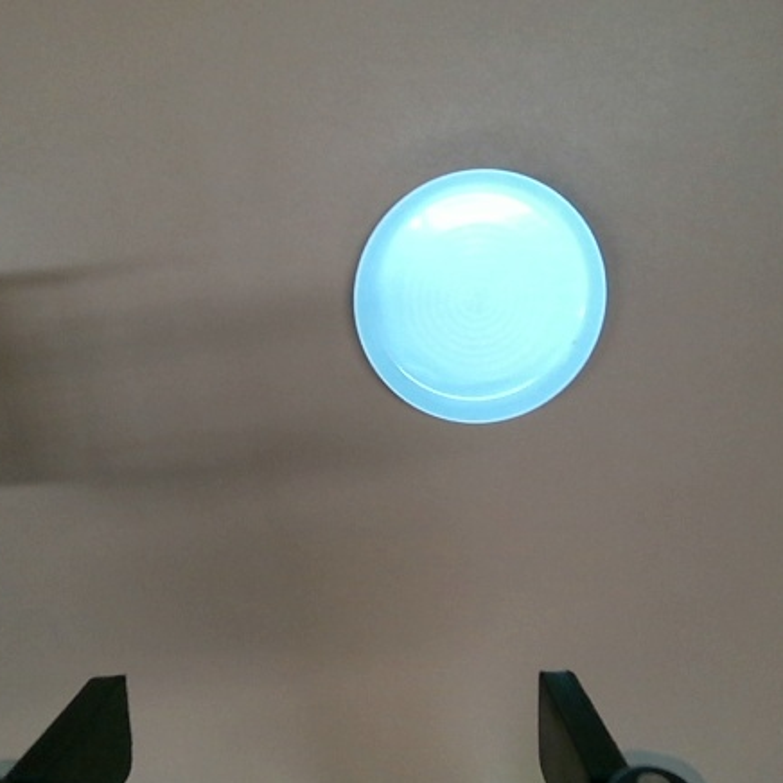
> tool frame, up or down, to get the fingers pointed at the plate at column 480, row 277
Up.
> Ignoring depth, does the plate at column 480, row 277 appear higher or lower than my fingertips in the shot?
Higher.
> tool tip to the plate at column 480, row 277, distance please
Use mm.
410 mm.
